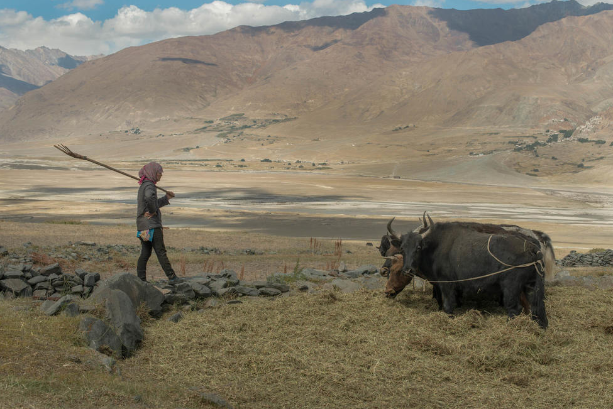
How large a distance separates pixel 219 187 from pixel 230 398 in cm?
5178

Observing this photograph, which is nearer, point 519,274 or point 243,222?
point 519,274

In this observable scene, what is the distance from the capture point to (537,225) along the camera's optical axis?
114 feet

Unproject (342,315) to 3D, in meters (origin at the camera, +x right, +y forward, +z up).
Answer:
(0.53, 8.01, -1.64)

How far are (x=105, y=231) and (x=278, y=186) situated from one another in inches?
1338

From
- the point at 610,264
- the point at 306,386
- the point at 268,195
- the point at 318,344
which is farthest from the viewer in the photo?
the point at 268,195

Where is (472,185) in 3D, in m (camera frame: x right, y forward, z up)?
(20.07, 65.60, 2.28)

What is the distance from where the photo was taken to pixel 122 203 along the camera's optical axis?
4127cm

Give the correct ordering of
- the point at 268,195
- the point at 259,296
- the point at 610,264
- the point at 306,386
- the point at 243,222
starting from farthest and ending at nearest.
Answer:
the point at 268,195 > the point at 243,222 > the point at 610,264 > the point at 259,296 > the point at 306,386

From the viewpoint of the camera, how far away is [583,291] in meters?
9.63

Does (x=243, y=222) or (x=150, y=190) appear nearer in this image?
(x=150, y=190)

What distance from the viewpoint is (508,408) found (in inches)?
212

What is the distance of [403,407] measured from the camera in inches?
213

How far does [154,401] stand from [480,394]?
3.30 m

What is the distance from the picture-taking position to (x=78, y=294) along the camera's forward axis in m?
8.72

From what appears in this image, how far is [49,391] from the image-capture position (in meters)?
4.93

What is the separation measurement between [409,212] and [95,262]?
28.2 m

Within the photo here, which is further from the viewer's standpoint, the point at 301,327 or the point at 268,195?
the point at 268,195

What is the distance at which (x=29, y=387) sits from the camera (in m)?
4.91

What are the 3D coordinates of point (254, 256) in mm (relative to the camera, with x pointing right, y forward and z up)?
(-1746, 18321, -1767)

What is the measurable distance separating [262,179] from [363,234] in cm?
3944

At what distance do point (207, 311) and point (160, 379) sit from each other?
7.72 feet

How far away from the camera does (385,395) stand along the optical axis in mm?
5624
